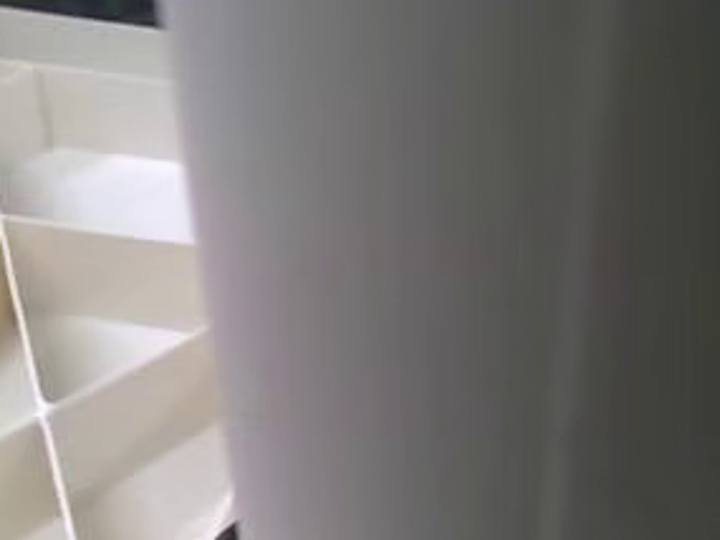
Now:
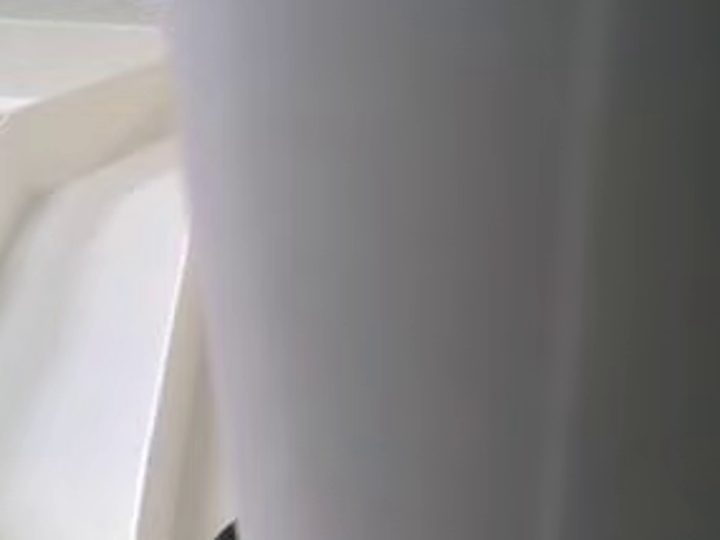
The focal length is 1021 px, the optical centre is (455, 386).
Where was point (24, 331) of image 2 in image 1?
out of view
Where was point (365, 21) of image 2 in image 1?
moved
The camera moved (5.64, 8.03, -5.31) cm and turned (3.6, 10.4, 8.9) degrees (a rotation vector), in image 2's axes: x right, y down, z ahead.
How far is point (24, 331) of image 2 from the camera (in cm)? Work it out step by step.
In image 1: out of view, so can't triangulate
Estimated depth ~ 27.5 cm
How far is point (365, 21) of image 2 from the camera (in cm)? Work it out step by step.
In image 1: it moved, so can't triangulate
Estimated depth ~ 4.2 cm
